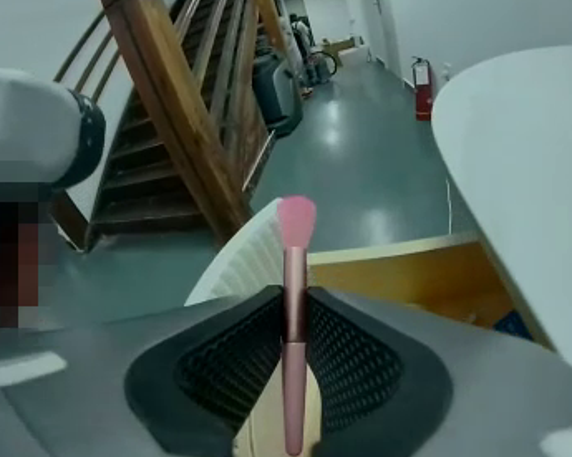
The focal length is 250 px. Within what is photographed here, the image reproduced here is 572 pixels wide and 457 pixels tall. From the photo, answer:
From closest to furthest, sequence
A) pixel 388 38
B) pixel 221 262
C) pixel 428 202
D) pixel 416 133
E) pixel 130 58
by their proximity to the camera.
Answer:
pixel 221 262
pixel 130 58
pixel 428 202
pixel 416 133
pixel 388 38

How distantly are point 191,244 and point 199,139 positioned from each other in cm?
67.7

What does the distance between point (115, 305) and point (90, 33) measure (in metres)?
2.228

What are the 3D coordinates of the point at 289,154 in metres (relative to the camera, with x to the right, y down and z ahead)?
(0.022, -0.553, 1.826)

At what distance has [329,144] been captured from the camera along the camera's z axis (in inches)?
68.94

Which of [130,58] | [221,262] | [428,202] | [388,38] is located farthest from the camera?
[388,38]

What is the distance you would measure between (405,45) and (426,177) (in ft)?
5.005

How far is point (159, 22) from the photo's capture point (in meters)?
0.607

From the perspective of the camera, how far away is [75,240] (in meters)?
1.540

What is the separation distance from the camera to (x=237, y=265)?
19.7 cm

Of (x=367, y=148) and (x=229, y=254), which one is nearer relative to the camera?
(x=229, y=254)

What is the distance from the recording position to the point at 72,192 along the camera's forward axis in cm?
148.7

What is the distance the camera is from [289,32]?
93.08 inches

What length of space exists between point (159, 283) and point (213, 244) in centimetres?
33.6

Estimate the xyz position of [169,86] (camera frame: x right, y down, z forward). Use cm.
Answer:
(-40.1, -45.6, 70.9)

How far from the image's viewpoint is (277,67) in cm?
178.8

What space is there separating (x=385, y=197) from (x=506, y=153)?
3.878 ft

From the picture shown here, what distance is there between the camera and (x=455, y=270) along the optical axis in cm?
23.0

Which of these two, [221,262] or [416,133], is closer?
[221,262]

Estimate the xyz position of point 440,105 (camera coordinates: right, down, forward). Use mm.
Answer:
(109, -82, 141)

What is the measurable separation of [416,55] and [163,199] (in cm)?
219.7

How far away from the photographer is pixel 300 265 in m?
0.119
